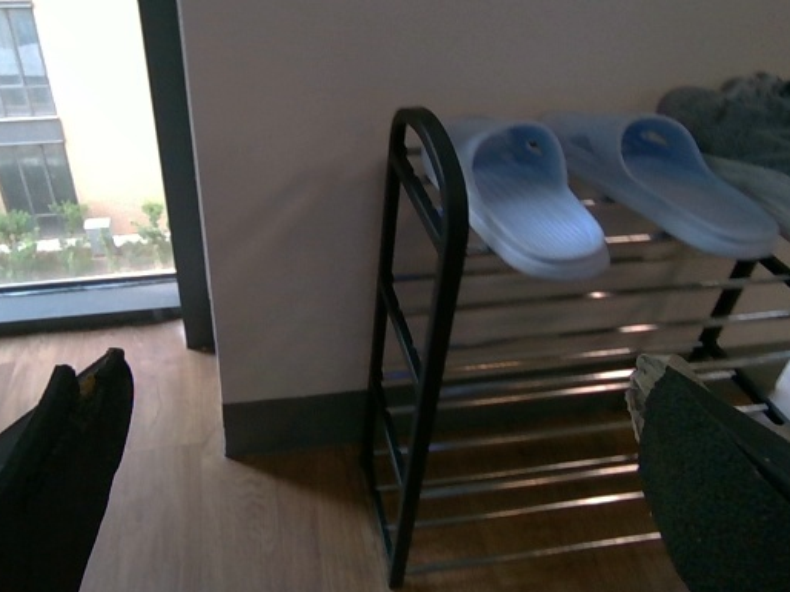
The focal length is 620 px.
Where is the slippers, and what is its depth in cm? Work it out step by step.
Location: (640, 185)
Opposite edges: (566, 113), (775, 239)
Apparent size = sqrt((775 - 566)^2 + (239 - 113)^2) = 244 px
Real size ≈ 19.6 cm
Distance = focal length * real size / apparent size = 620 * 19.6 / 244 = 49.8 cm
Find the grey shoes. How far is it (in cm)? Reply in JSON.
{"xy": [752, 128], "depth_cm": 51.5}
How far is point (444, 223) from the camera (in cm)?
40.7
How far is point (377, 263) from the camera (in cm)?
68.6
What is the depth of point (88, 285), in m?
1.14
